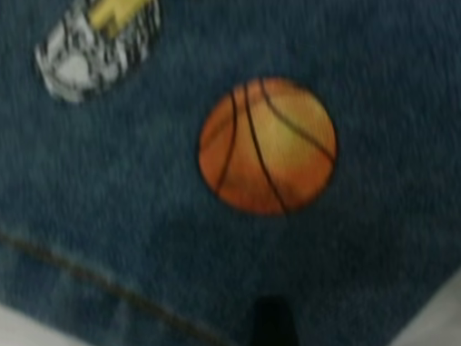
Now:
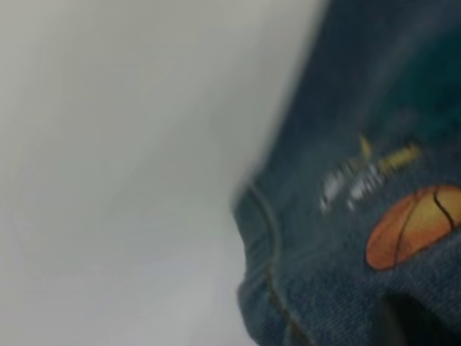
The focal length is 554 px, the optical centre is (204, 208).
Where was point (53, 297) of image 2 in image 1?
out of view
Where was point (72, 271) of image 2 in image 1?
out of view
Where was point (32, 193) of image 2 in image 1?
out of view
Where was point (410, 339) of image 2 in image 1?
on the gripper
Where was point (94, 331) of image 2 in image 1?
out of view
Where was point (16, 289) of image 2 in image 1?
out of view
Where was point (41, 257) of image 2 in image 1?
out of view
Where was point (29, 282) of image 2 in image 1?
out of view
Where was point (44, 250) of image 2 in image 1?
out of view
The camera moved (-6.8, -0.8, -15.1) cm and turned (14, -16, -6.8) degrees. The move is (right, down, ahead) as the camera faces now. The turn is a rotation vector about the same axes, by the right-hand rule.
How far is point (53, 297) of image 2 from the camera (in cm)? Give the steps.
Match in image 1: out of view, so can't triangulate
Depth ~ 29.8 cm
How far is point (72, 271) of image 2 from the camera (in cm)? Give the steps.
Match in image 1: out of view, so can't triangulate
Depth ~ 29.3 cm
